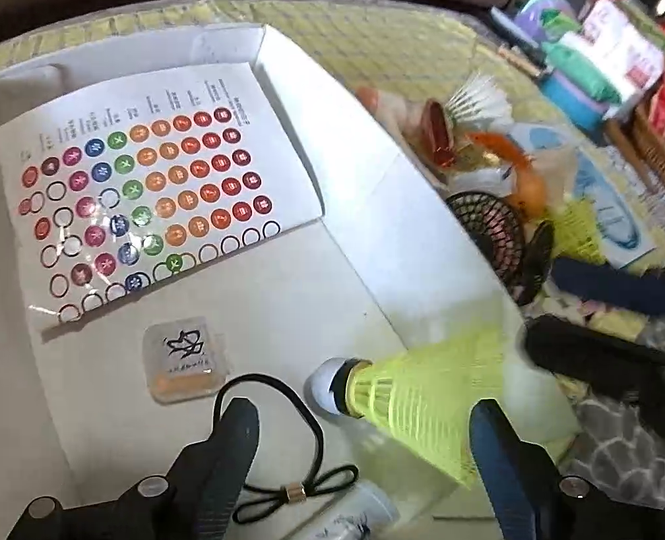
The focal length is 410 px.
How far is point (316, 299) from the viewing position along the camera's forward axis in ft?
0.706

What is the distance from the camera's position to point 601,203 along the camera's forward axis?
337mm

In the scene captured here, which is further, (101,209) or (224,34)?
(224,34)

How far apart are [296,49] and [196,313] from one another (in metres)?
0.169

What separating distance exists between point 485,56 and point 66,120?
1.804ft

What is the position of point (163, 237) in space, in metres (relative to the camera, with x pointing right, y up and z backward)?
(-0.083, 0.017, -0.187)

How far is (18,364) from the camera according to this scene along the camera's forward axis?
0.142 metres

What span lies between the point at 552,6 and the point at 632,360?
80.9 cm

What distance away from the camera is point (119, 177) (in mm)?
182

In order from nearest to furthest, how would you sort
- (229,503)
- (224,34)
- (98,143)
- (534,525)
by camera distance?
(534,525)
(229,503)
(98,143)
(224,34)

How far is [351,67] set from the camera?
37.4 cm

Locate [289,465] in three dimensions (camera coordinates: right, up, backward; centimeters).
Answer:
(-2.0, -8.4, -16.2)

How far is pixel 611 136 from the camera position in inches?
20.22

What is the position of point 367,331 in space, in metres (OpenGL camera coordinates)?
(0.019, -0.033, -0.214)

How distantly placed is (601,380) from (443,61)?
18.16 inches

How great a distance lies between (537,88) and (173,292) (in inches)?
22.42

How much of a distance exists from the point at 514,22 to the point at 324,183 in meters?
0.687

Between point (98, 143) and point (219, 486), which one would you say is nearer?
point (219, 486)

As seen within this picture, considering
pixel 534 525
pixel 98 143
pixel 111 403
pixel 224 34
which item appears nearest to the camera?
pixel 534 525

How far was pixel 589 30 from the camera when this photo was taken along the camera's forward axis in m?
0.572

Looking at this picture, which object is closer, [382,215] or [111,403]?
[111,403]

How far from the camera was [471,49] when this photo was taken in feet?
1.669

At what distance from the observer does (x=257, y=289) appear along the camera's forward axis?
208 millimetres
